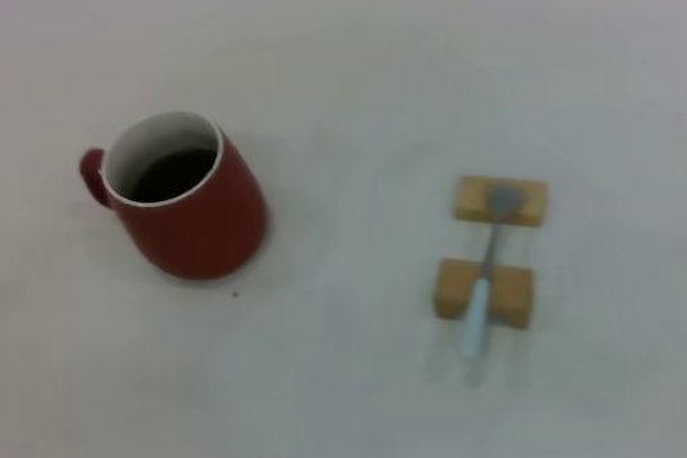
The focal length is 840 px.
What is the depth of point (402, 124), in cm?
63.4
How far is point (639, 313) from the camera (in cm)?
53.3
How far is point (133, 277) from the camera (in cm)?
59.1
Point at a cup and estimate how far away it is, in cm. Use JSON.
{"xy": [197, 232], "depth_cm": 53.7}
